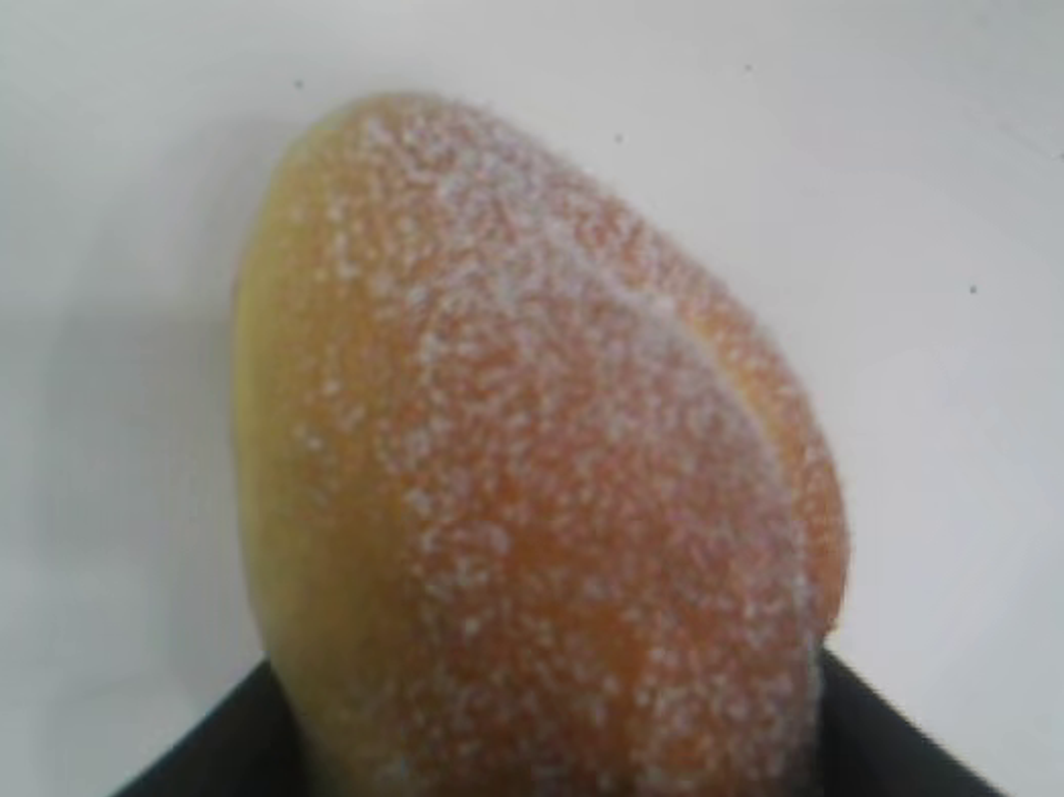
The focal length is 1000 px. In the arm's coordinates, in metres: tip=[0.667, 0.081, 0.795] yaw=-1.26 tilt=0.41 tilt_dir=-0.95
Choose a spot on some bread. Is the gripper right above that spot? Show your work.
Bread: at (546, 537)
Going straight down, the gripper lands at: (550, 718)
Gap right in the picture: about -0.013 m
Gap up in the picture: about 0.034 m
Picture right, in the arm's axes = (cos(yaw), sin(yaw)) = (cos(-1.26), sin(-1.26)) = (0.306, -0.952)
Picture up, in the arm's axes = (-sin(yaw), cos(yaw)) = (0.952, 0.306)
Move = gap right * picture right + gap up * picture up = -0.013 * (0.306, -0.952) + 0.034 * (0.952, 0.306) = (0.028, 0.023) m
Goal = tip + move = (0.667, 0.081) + (0.028, 0.023) = (0.695, 0.104) m
Distance to move = sqrt(0.028^2 + 0.023^2) = 0.036 m
Lined up (within 0.02 m)? 0.036 >= 0.02, so no
